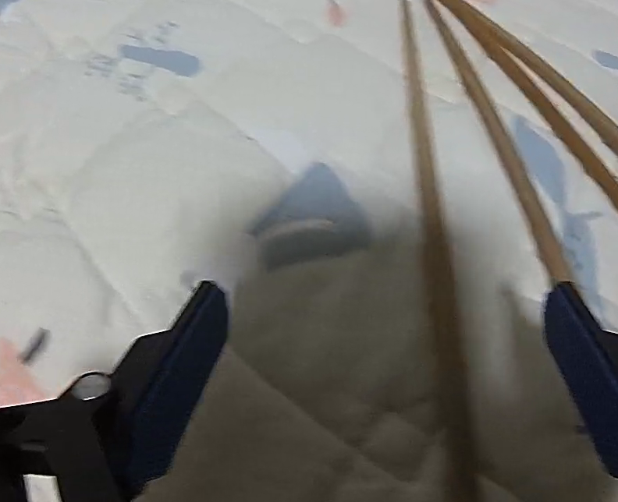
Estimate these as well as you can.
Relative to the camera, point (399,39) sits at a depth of 21.8 centimeters.
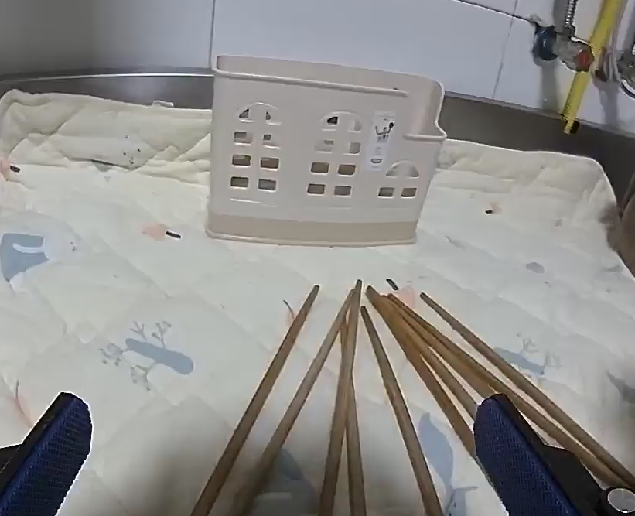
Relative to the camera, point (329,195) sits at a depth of 38.7 centimeters.
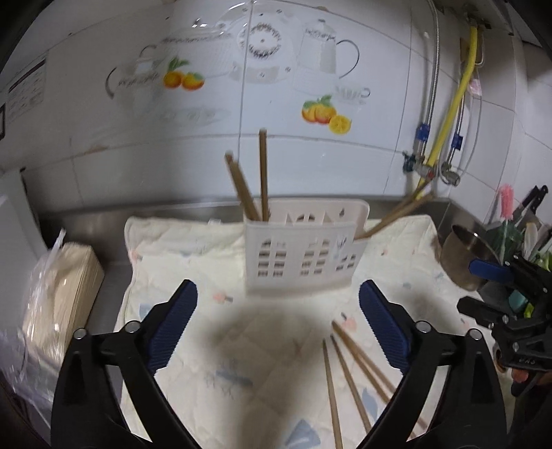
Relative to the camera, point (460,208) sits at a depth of 47.9 centimeters.
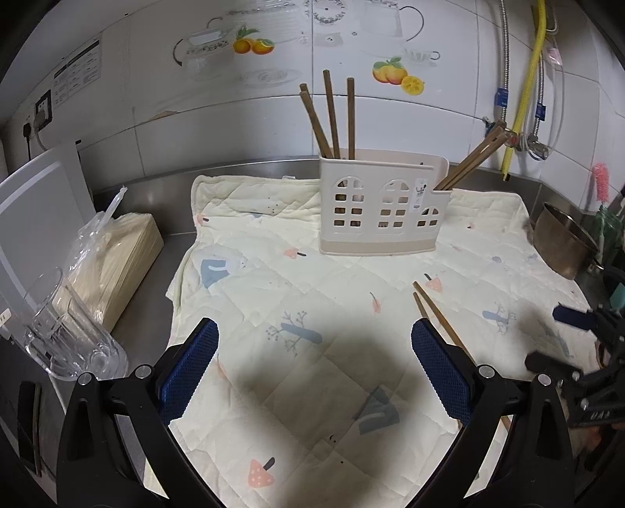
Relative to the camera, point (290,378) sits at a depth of 20.4 centimeters.
